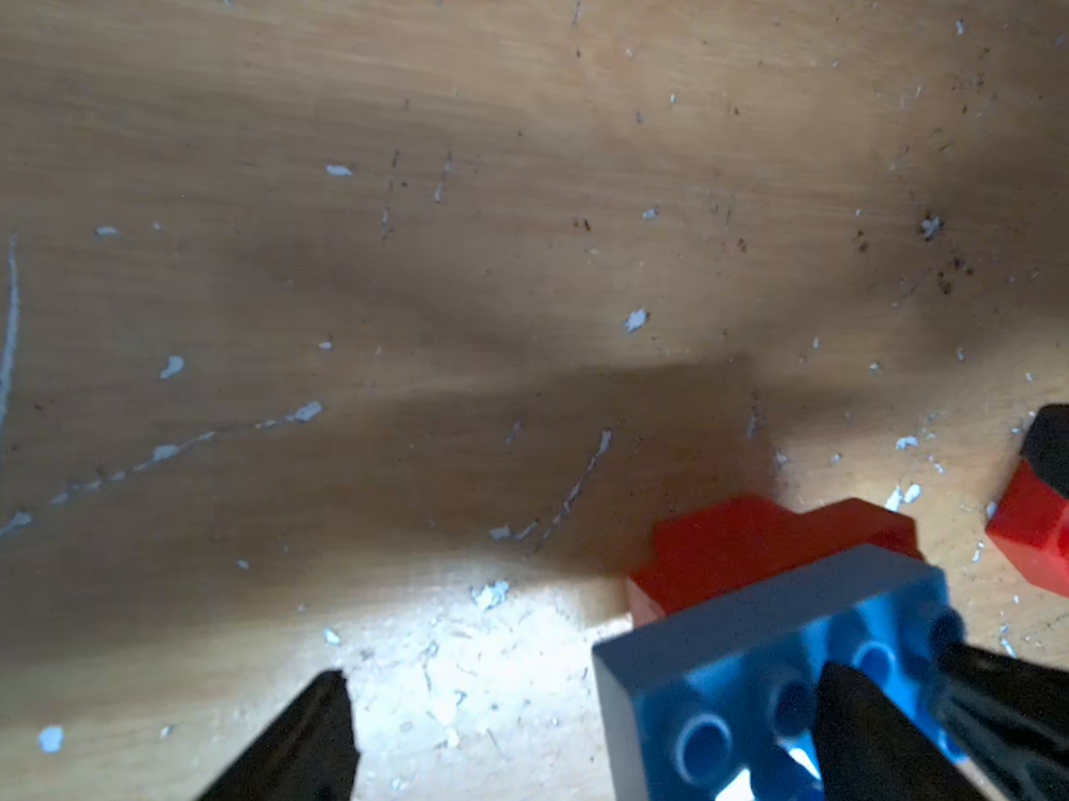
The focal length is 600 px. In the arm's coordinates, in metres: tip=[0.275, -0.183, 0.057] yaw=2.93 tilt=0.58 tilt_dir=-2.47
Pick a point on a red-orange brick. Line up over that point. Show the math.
Red-orange brick: at (1055, 548)
Spot straight below the gripper: (489, 580)
Gap right in the image ≈ 0.168 m
Gap up in the image ≈ -0.008 m, ignoring height (the point only appears above the landing spot because of the viewpoint)
Image right, in the arm's axes = (cos(yaw), sin(yaw)) = (cos(2.93), sin(2.93)) = (-0.978, 0.210)
Image up, in the arm's axes = (-sin(yaw), cos(yaw)) = (-0.210, -0.978)
Move = gap right × image right + gap up × image up = 0.168 × (-0.978, 0.210) + (-0.008) × (-0.210, -0.978) = (-0.163, 0.043) m
Target = tip + move = (0.275, -0.183) + (-0.163, 0.043) = (0.112, -0.140) m
Length of the move = √((-0.163)² + 0.043²) = 0.169 m
Lined up before moving (within 0.02 m)? 0.169 ≥ 0.02, so no
